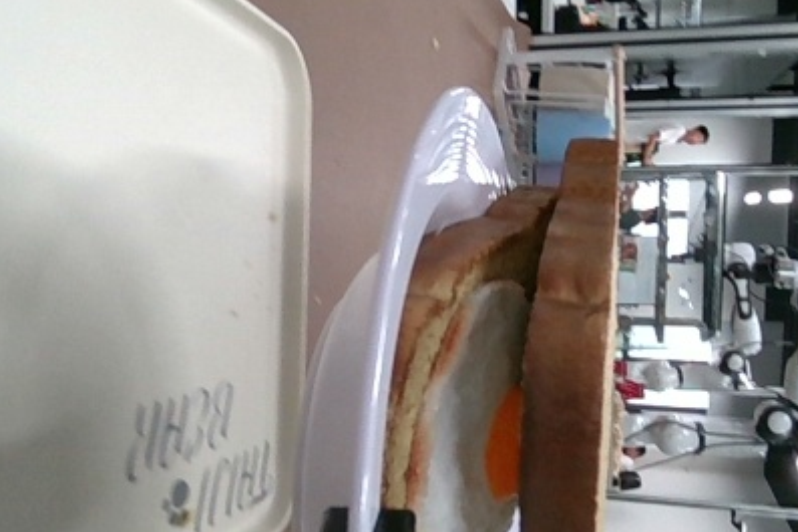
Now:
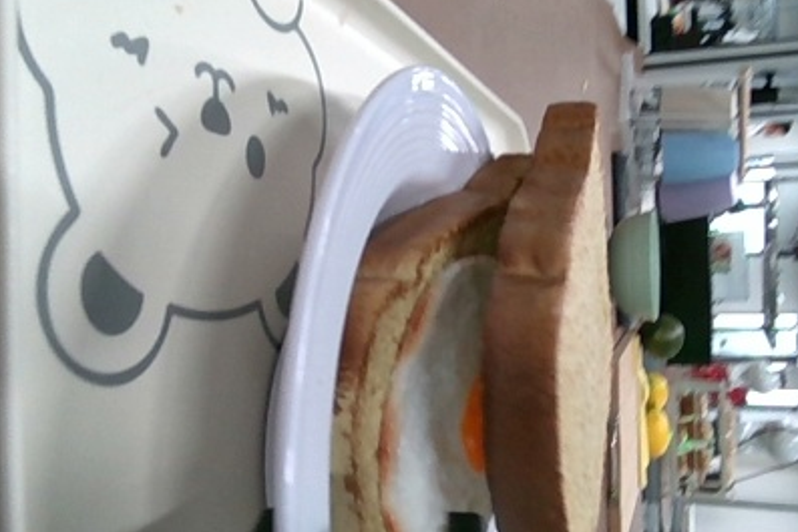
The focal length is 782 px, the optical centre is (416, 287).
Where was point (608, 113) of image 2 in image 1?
[480, 83]
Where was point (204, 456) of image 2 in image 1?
out of view
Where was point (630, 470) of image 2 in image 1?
hidden
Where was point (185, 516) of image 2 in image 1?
out of view
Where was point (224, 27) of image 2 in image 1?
out of view
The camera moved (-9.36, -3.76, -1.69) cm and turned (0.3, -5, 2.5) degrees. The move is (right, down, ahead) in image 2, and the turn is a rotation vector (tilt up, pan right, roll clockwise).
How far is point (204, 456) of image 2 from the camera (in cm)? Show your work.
Match in image 1: out of view, so can't triangulate
Estimated depth ≈ 17.5 cm
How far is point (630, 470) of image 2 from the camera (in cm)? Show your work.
Match in image 1: hidden, so can't triangulate
Estimated depth ≈ 103.1 cm
